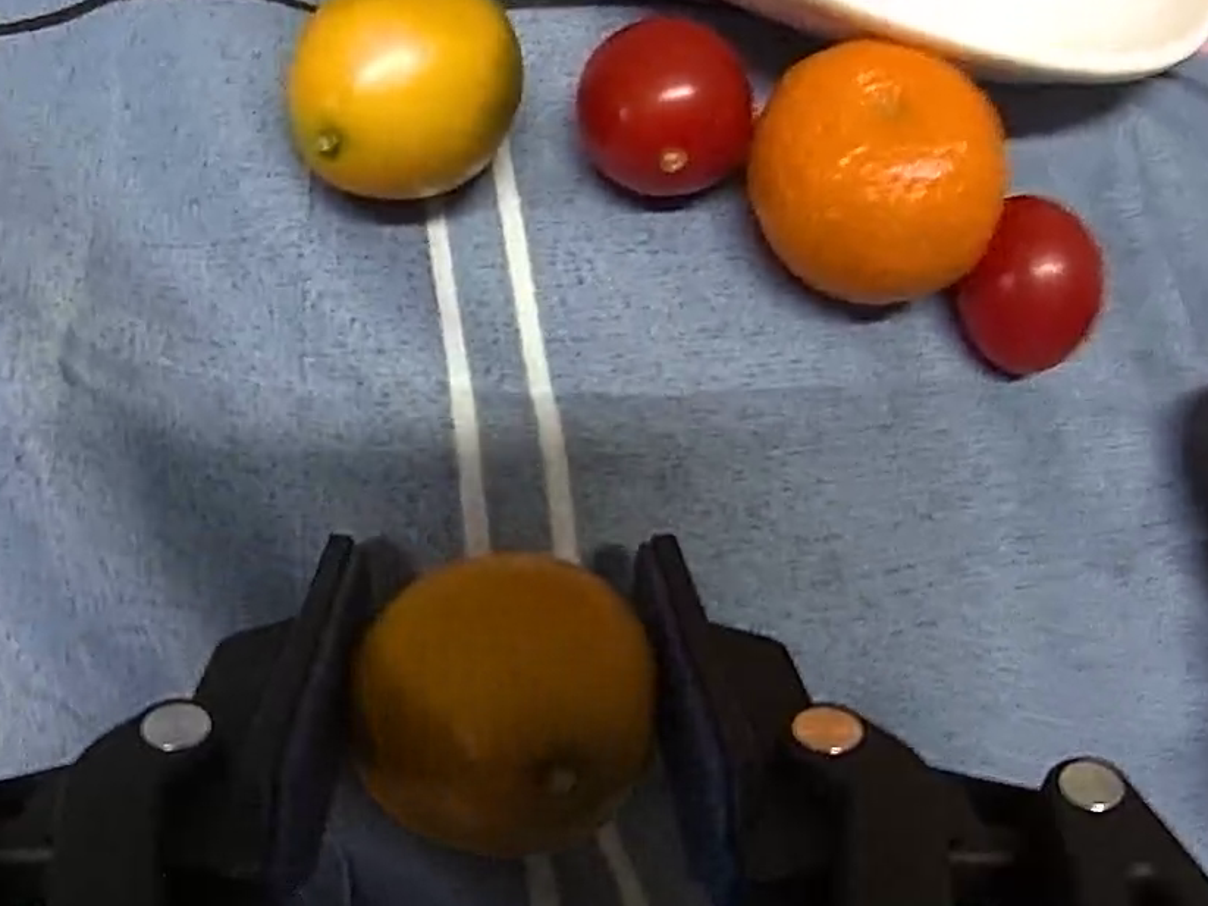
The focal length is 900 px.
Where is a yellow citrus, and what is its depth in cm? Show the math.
Position in the image: (401, 81)
Edge pixels: (285, 85), (521, 85)
Span in the image = 521 - 285 = 236 px
Physical span: about 3.6 cm
Depth = focal length * physical span / span in the image = 900 * 3.6 / 236 = 13.7 cm
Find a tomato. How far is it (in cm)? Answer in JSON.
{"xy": [662, 106], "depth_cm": 14.1}
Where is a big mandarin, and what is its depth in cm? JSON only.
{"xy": [875, 169], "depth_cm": 12.7}
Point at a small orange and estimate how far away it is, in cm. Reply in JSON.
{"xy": [505, 720], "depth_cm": 8.6}
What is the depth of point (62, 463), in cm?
12.7
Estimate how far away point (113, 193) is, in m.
0.147
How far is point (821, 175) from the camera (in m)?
0.130
